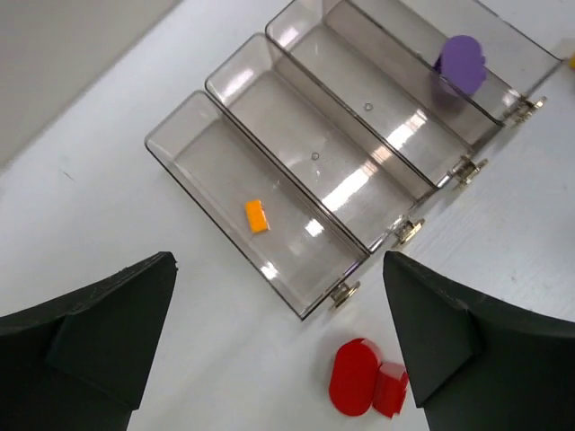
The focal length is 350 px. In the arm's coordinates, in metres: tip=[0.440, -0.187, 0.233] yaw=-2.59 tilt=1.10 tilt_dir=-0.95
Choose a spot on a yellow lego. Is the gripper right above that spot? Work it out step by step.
Yellow lego: at (254, 210)
Where the gripper would land: (314, 279)
Offset right in the image ≈ -0.059 m
Offset up in the image ≈ 0.070 m
Image right, in the arm's axes = (cos(yaw), sin(yaw)) = (cos(-2.59), sin(-2.59)) = (-0.852, -0.524)
Image up, in the arm's axes = (-sin(yaw), cos(yaw)) = (0.524, -0.852)
Move = offset right · image right + offset up · image up = -0.059 · (-0.852, -0.524) + 0.070 · (0.524, -0.852) = (0.087, -0.029) m
Target = tip + move = (0.440, -0.187) + (0.087, -0.029) = (0.527, -0.216) m
Length of the move = √(0.087² + (-0.029)²) = 0.092 m
Lined up (within 0.02 m)? 0.092 ≥ 0.02, so no
